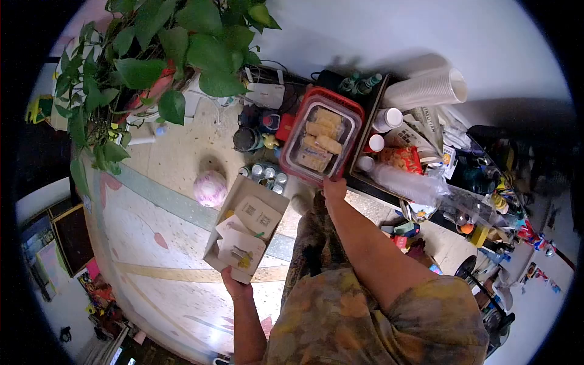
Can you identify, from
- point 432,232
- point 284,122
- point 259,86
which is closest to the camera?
point 284,122

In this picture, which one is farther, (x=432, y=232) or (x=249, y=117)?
(x=432, y=232)

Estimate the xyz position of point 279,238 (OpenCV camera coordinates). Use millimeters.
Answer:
(-150, 329, 1217)

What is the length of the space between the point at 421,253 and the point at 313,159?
47.85 inches

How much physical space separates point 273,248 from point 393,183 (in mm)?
972

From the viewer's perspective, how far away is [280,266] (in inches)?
51.03

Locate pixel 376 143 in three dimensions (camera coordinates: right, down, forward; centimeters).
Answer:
(22.0, -13.7, 50.8)

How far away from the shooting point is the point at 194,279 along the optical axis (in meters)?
1.398

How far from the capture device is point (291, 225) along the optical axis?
119.0 centimetres

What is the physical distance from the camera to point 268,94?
0.947 m

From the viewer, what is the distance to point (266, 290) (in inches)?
53.28

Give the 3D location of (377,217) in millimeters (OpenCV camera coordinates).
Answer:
(492, 179, 1138)

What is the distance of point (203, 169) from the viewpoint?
1078 millimetres

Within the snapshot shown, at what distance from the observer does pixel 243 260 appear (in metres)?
0.427

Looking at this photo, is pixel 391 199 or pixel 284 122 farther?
pixel 284 122

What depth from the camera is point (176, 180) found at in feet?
3.574

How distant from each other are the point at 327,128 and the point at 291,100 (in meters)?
0.512

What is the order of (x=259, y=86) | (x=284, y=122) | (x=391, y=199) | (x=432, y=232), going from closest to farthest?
(x=391, y=199) → (x=284, y=122) → (x=259, y=86) → (x=432, y=232)

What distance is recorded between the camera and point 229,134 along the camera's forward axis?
1.034 m

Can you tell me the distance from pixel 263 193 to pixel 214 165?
0.799 meters

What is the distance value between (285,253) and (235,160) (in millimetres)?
705

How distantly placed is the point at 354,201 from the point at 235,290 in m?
0.907
